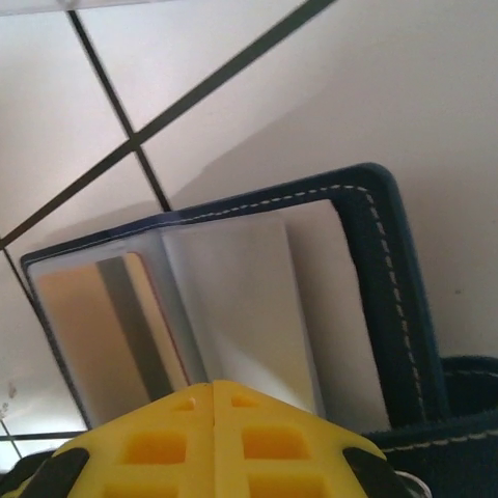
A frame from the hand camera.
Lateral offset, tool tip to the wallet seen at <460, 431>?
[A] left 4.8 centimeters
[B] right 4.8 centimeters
[B]
